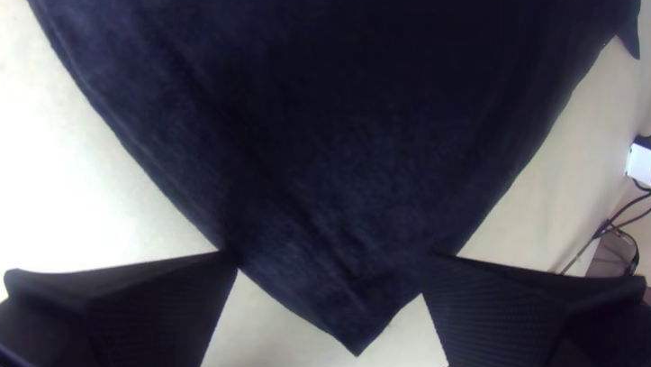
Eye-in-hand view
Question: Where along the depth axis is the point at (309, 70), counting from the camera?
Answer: I'd say 10.3 cm.

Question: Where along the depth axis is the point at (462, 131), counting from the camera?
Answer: I'd say 13.7 cm.

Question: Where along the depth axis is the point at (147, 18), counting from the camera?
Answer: I'd say 7.5 cm.

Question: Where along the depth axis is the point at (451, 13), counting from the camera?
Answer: I'd say 11.6 cm.

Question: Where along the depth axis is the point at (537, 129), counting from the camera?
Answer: I'd say 16.4 cm.

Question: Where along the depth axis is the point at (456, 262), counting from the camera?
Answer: I'd say 8.3 cm.

